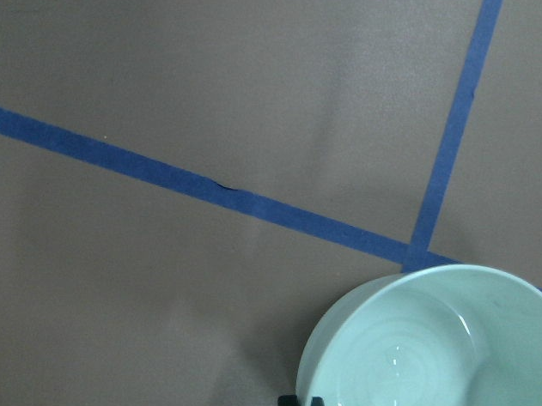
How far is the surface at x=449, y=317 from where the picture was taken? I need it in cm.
18.4 centimetres.
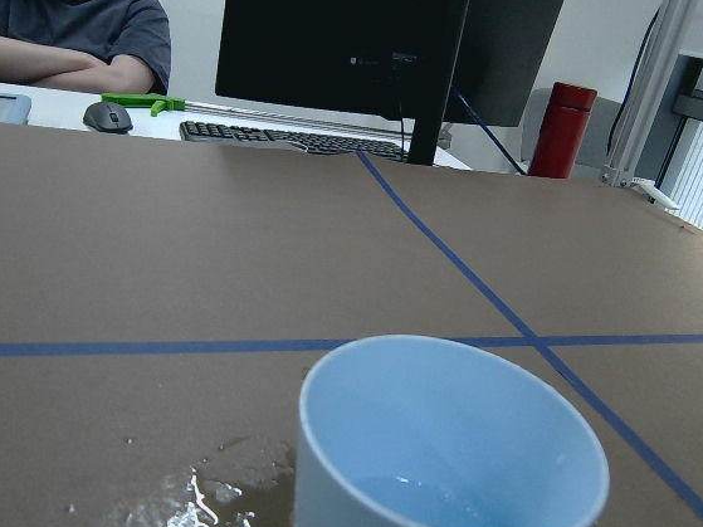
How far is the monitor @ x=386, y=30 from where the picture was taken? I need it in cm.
79.1 centimetres.
